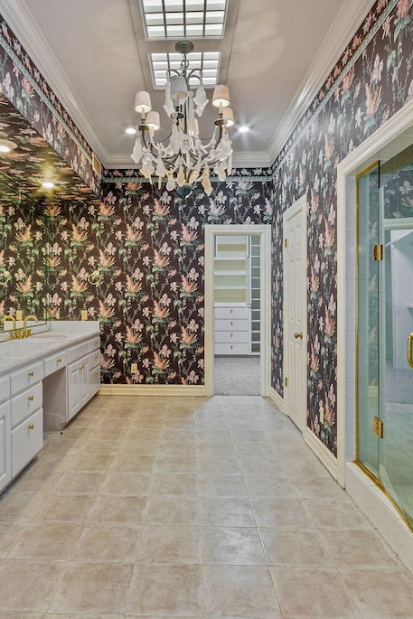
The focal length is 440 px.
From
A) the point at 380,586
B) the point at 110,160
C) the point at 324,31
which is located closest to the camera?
the point at 380,586

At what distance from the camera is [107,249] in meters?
5.20

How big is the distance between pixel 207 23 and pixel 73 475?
9.83 ft

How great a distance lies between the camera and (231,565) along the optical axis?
2108mm

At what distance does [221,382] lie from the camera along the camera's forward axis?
617 centimetres

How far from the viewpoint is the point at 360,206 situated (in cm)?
279

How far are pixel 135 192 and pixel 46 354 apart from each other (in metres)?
2.63

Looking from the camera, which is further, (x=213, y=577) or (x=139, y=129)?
(x=139, y=129)

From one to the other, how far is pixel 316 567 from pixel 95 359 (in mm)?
3357

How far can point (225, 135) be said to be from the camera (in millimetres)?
2863

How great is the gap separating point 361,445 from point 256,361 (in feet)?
16.5

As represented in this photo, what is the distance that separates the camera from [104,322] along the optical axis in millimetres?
5251

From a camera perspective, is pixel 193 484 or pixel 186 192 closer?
pixel 193 484

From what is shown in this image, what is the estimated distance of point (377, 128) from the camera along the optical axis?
7.55ft

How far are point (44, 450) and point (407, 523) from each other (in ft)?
8.49

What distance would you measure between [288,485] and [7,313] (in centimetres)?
265

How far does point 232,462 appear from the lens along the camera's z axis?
3.35 meters

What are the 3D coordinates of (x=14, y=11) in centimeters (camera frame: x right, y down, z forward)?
(-102, -159, 217)

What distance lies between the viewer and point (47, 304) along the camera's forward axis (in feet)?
16.0

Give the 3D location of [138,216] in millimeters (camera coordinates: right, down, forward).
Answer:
(-830, -1137, 5207)

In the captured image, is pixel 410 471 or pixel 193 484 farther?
pixel 193 484

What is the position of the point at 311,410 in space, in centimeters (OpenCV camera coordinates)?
(83, 81, 366)

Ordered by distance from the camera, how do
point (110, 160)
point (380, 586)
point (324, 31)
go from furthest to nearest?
point (110, 160)
point (324, 31)
point (380, 586)
